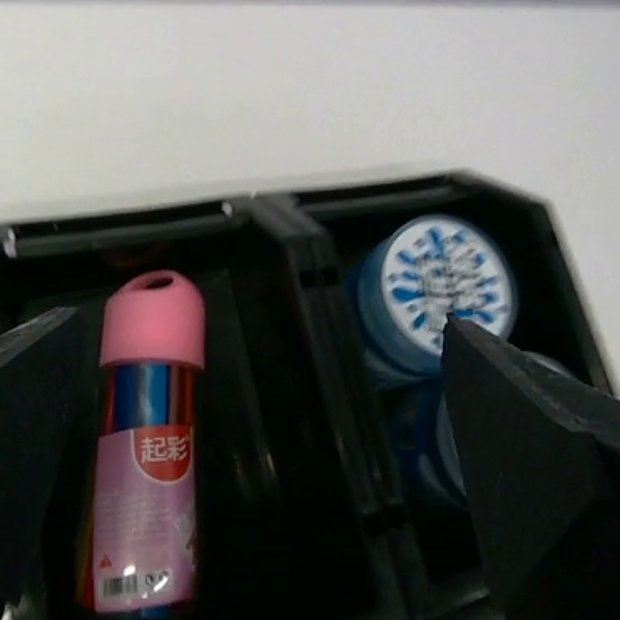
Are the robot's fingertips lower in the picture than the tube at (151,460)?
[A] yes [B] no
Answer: B
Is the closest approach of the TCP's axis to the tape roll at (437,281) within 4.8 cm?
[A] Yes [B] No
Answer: B
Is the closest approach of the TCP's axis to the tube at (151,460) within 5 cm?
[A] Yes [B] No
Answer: B
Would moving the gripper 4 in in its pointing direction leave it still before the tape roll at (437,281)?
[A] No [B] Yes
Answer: A
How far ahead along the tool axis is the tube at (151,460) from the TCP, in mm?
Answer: 14 mm
